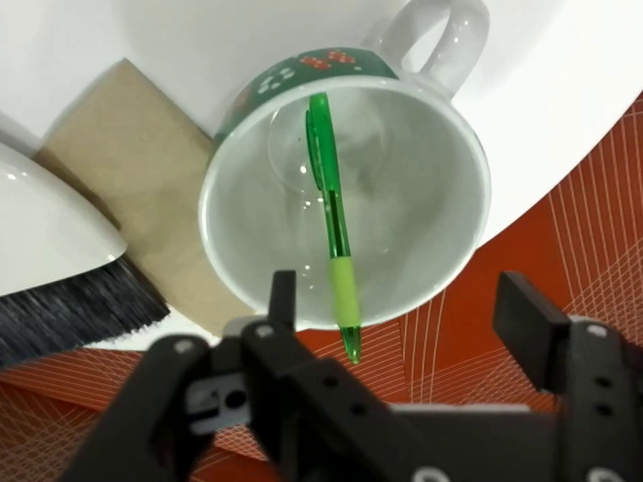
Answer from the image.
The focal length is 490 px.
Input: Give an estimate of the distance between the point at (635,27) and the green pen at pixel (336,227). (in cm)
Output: Approx. 18.9 centimetres.
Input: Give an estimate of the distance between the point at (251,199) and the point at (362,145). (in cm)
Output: Approx. 6.9 centimetres.
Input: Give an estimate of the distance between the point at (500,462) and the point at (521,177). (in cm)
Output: Approx. 25.4 centimetres.
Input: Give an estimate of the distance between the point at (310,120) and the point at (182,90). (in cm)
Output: Approx. 6.8 centimetres.
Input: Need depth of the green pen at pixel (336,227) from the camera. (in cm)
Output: Approx. 23.9 centimetres.
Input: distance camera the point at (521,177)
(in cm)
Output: Approx. 30.8 centimetres.
